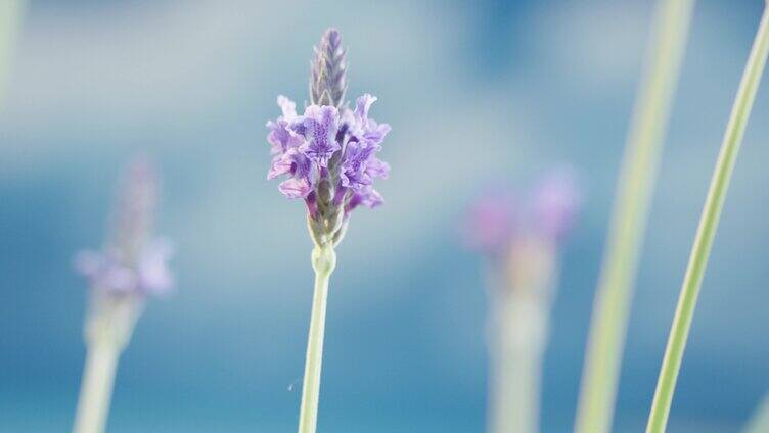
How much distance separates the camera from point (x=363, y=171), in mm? It's roughly 253 millimetres from the lens.
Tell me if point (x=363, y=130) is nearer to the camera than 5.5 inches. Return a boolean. false
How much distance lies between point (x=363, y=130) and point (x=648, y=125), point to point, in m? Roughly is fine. I get 0.05 metres.
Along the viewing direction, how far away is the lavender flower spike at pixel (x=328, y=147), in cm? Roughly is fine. 25 centimetres from the camera.
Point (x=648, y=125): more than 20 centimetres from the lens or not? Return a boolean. true
